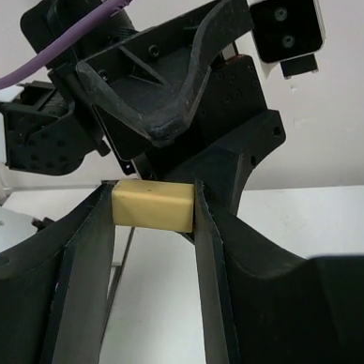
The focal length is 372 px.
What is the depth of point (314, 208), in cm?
59.1
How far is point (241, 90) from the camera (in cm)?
22.8
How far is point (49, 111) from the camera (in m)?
0.28
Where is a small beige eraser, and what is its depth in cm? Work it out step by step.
Position in the image: (153, 204)
Edge pixels: (151, 228), (154, 181)
Size in the image = sqrt((154 - 151)^2 + (228 - 181)^2) = 47 px
True size: about 1.7 cm
Distance from the camera = focal length * true size / size in the image = 372 * 1.7 / 47 = 13.5 cm
